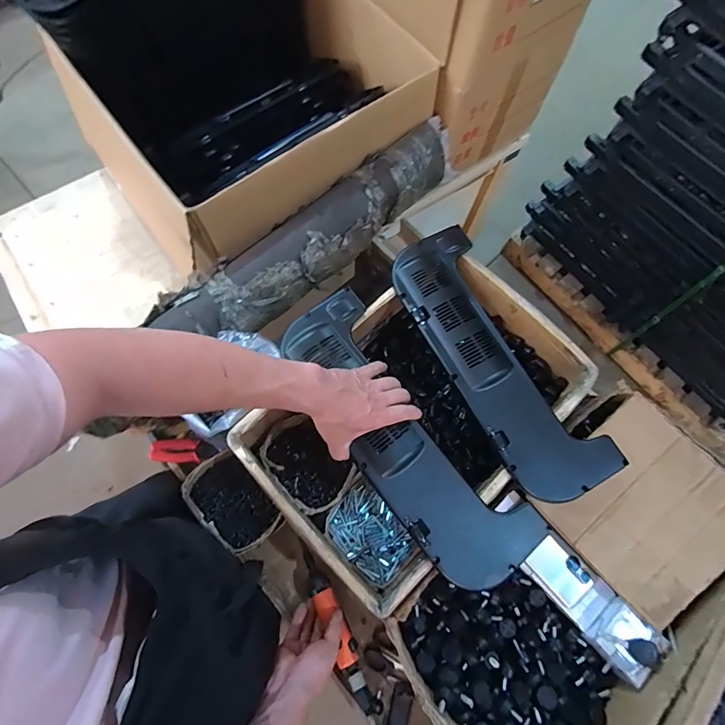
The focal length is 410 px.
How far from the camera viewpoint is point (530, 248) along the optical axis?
5.508 feet

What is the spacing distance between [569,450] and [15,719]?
2.198 ft

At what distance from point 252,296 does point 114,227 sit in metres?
0.519

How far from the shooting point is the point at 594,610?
65.5 cm

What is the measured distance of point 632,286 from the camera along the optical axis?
1561 mm

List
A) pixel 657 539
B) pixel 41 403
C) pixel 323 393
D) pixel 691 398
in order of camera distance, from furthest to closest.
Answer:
pixel 691 398
pixel 657 539
pixel 323 393
pixel 41 403

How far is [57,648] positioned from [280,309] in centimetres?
56.1

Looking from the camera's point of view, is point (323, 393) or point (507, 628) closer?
point (323, 393)

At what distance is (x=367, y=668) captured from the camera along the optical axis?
720 millimetres

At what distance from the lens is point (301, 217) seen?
0.764m

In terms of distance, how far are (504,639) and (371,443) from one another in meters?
0.385

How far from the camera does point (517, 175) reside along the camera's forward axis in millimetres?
2287

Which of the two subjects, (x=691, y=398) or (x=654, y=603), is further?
(x=691, y=398)

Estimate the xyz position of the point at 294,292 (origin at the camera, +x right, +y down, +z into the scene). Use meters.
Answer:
(-0.123, -0.126, 0.741)

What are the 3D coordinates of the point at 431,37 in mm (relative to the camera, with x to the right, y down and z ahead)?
(146, -686, 875)

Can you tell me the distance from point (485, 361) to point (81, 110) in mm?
1007

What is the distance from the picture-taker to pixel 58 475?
0.613 meters

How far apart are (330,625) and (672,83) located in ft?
4.558

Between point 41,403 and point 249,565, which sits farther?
point 249,565

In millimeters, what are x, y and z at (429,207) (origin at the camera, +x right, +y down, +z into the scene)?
(179, -417, 1111)

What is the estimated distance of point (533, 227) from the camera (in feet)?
5.314

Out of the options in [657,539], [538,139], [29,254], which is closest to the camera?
[657,539]

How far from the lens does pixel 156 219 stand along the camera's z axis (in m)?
1.069
